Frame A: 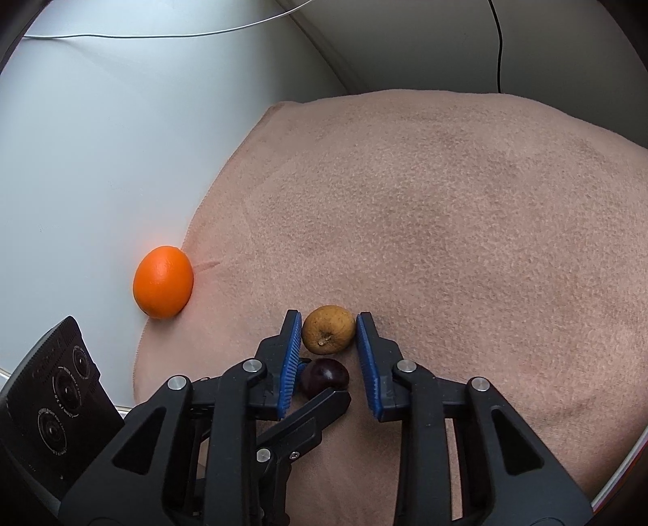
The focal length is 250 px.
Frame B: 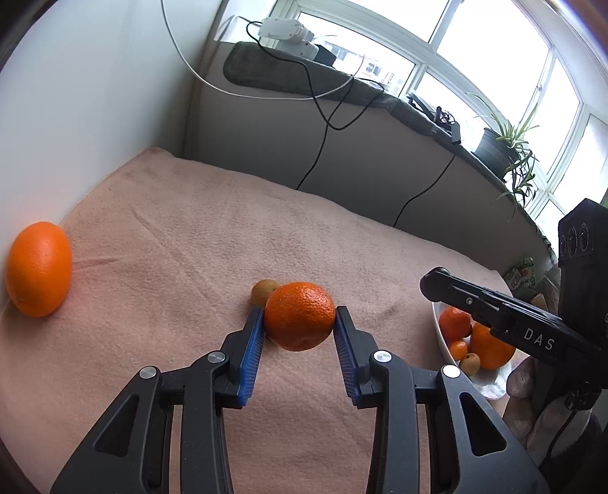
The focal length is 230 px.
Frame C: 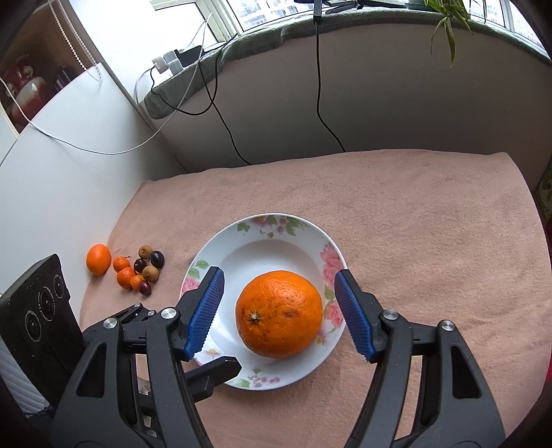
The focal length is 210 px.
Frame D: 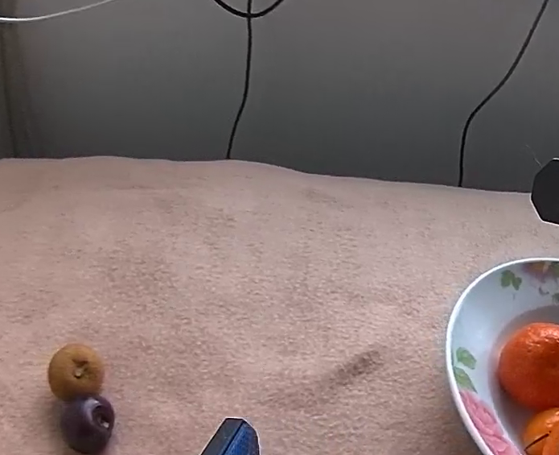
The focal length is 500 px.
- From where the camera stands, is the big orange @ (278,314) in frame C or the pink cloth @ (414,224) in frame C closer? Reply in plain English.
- The big orange is nearer.
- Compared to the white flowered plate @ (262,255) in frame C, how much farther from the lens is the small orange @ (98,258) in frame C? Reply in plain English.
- The small orange @ (98,258) in frame C is farther by 4.6 inches.
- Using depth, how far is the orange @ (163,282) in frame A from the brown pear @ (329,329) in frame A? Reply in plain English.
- Around 6.9 inches.
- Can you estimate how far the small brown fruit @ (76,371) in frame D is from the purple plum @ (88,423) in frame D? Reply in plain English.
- Roughly 1.0 inches in a straight line.
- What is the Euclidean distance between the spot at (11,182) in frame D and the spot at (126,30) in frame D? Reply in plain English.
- Straight line: 7.4 inches.
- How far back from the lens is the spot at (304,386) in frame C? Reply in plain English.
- 5.6 inches.
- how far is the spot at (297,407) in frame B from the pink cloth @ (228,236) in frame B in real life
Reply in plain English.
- Just about 6.5 inches.
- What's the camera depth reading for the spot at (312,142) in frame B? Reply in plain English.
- I'd estimate 15.9 inches.
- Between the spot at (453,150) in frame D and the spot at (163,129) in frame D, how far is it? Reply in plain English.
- 11.7 inches
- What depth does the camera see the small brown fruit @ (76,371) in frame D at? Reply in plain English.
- About 7.6 inches.
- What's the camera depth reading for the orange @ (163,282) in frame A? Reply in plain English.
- 7.8 inches.
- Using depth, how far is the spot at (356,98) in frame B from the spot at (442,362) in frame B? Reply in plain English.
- Straight line: 16.7 inches.
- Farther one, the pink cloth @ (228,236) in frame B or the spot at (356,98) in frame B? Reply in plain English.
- The spot at (356,98) in frame B is the more distant one.
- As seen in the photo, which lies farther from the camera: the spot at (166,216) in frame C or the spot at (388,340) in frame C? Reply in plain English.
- The spot at (166,216) in frame C is more distant.
